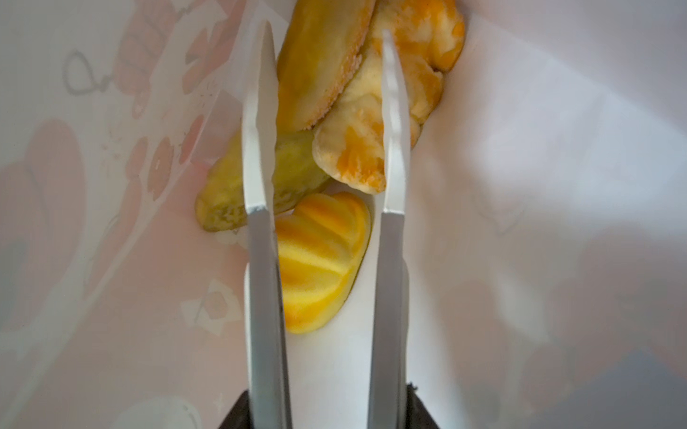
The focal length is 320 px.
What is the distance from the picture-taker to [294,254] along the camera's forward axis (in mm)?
177

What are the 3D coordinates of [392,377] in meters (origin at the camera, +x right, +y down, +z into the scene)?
(0.013, 0.041, 0.084)

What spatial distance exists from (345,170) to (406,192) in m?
0.067

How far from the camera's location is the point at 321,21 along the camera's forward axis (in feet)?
0.504

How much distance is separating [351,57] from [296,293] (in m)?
0.122

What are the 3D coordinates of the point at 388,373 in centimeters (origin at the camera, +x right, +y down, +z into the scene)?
(1.2, 4.0, 8.4)

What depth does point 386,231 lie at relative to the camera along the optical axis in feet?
0.342

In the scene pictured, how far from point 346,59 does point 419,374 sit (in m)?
0.157

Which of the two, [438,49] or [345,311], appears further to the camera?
[345,311]

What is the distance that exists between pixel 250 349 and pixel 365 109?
129 millimetres

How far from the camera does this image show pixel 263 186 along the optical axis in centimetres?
10.4

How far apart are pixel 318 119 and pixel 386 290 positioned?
109mm

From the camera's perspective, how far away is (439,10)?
0.170m

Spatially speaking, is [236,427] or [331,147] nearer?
[236,427]

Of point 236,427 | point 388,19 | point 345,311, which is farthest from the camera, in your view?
point 345,311

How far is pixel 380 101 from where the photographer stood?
17.3cm

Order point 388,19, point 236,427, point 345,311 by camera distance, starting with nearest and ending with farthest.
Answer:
point 236,427
point 388,19
point 345,311

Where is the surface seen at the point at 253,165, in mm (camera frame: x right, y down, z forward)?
(-31, -15, 107)

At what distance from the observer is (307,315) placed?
18.6 centimetres

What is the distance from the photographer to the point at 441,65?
18.9 cm

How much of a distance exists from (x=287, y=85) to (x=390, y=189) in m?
0.084

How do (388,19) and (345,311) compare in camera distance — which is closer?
(388,19)

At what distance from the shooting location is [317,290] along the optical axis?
181 mm
